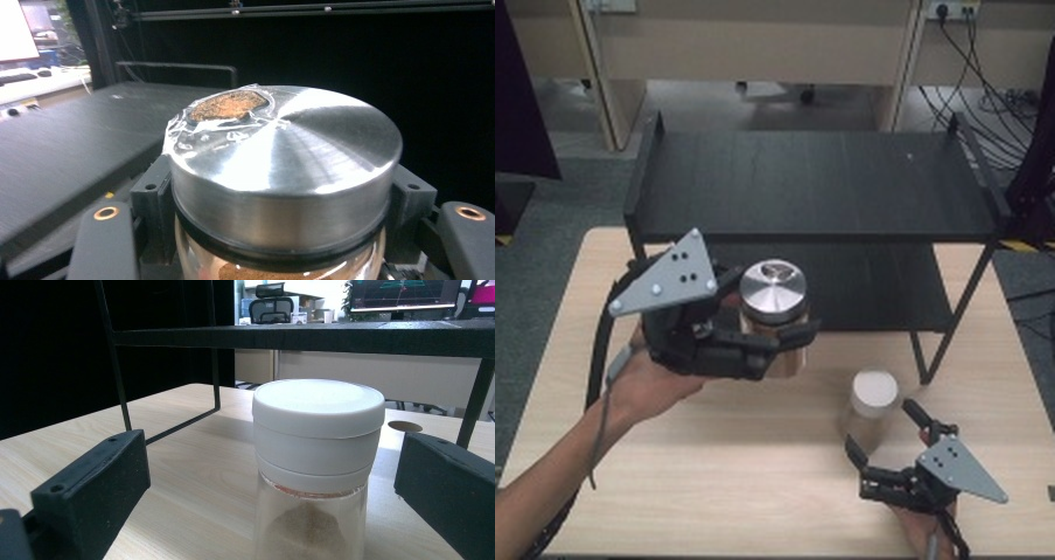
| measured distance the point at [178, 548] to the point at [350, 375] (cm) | 165 |
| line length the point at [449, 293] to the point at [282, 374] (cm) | 113 |
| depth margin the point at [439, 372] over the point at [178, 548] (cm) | 117 |
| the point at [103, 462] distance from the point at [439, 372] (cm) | 172 |
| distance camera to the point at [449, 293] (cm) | 154 |
